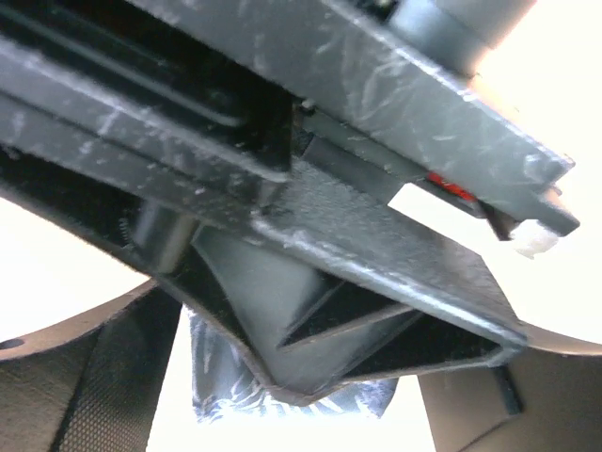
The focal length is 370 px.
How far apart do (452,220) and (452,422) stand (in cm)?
8.7

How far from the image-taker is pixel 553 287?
17.1cm

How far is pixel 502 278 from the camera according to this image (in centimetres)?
16.7

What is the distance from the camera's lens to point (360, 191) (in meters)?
0.07

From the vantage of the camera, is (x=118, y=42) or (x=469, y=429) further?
(x=469, y=429)

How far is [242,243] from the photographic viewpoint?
0.231 feet

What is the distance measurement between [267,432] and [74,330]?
0.390 ft

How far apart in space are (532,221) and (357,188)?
1.11 inches

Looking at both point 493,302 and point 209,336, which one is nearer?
point 493,302

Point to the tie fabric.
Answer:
(226, 391)

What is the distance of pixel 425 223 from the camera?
0.520 ft

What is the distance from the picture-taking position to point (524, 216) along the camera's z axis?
0.180ft

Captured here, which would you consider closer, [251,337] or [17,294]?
[251,337]

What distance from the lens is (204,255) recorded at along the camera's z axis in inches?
2.80

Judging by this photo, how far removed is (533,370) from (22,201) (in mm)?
83

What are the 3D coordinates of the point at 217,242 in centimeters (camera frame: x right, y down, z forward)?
(-1.6, 0.3, 7.0)

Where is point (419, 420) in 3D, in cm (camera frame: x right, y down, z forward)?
(5.7, 9.4, 17.8)

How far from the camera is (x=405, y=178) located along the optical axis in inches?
2.53
